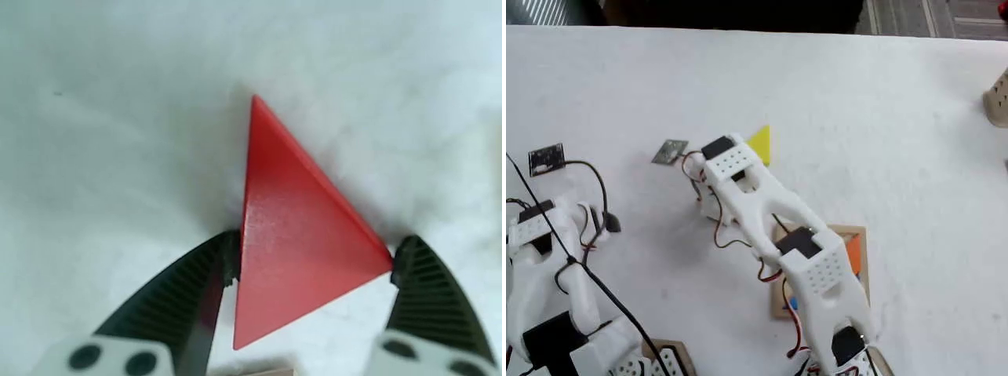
Which one is closer up, point (x=478, y=120) or point (x=43, y=232)?
point (x=478, y=120)
From this vantage point, how far off is point (x=171, y=31) (centimeters)? Number only.
9.2
Can you tell how far the red triangle at (x=291, y=227) is from the camera (centimeters)? Number only.
11.5
Determine whether point (x=75, y=36) is positioned at a distance of less than 20cm from the camera. Write 1 for yes and 0 for no.
1
Point (x=33, y=141) is how far from the camera (centimeters)? Number only.
11.1
Give me the range from the camera to point (x=422, y=216). Give it in centimeters. Number only.
11.6
